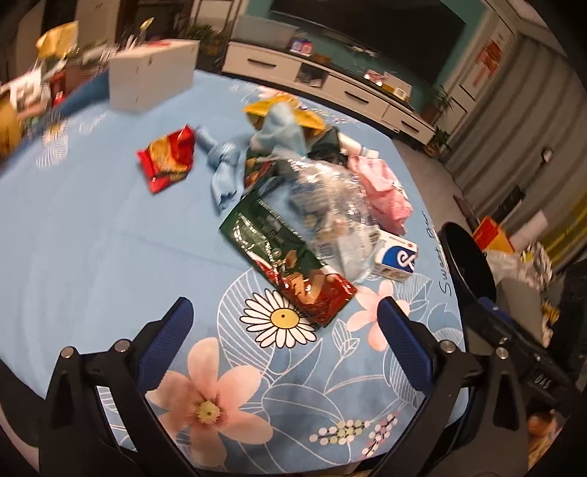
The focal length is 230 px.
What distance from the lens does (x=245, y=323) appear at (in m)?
0.180

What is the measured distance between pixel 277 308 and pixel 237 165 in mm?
176

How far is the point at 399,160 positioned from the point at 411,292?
0.381m

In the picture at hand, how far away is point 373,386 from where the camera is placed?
0.174 meters

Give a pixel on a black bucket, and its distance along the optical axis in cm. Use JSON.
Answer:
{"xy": [466, 260], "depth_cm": 43.3}

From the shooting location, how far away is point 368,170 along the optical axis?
275 millimetres

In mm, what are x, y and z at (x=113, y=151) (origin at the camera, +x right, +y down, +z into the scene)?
(-243, -120, 235)

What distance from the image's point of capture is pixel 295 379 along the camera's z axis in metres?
0.163

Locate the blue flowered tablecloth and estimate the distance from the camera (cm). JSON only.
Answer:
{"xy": [91, 257], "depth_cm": 15.8}

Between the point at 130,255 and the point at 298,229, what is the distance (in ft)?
0.594

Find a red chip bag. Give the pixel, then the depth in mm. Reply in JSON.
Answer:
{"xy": [165, 157], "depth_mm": 229}

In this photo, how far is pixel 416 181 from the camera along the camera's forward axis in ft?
4.882

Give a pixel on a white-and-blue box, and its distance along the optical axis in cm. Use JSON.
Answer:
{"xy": [396, 257], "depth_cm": 24.6}

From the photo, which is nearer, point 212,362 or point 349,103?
point 212,362

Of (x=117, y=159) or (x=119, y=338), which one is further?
(x=117, y=159)

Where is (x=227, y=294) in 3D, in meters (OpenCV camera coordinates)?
(-0.050, 0.051, 0.189)

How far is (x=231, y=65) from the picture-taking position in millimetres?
1378

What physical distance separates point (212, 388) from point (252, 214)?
159 millimetres

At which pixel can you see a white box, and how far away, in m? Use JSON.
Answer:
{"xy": [150, 73], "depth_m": 0.257}

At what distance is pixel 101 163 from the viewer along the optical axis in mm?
217

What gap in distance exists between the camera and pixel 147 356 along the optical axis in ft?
0.202

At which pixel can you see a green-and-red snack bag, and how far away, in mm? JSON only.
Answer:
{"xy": [286, 260], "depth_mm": 203}

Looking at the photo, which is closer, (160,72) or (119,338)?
(119,338)
